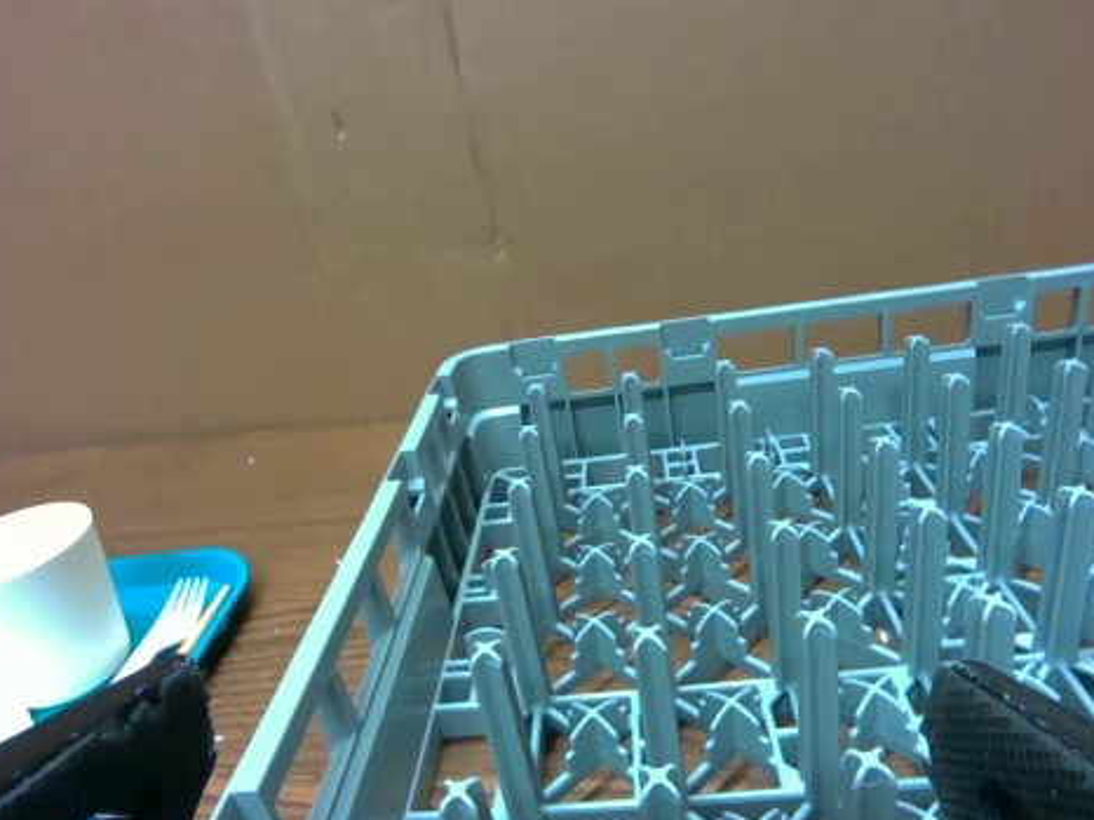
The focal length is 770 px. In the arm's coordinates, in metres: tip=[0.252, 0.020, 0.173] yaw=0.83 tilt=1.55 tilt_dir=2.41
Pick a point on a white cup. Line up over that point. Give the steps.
White cup: at (45, 626)
Where the gripper would land: below the image
Error right in the image ≈ -0.273 m
Error up in the image ≈ 0.206 m
Image right, in the arm's axes = (cos(yaw), sin(yaw)) = (cos(0.83), sin(0.83)) = (0.675, 0.738)
Image up, in the arm's axes = (-sin(yaw), cos(yaw)) = (-0.738, 0.675)
Move = error right * image right + error up * image up = -0.273 * (0.675, 0.738) + 0.206 * (-0.738, 0.675) = (-0.336, -0.062) m
New position = tip + move = (0.252, 0.020) + (-0.336, -0.062) = (-0.084, -0.042) m
Distance to move = sqrt((-0.336)^2 + (-0.062)^2) = 0.342 m
Lined up before moving (within 0.02 m)? 0.342 >= 0.02, so no
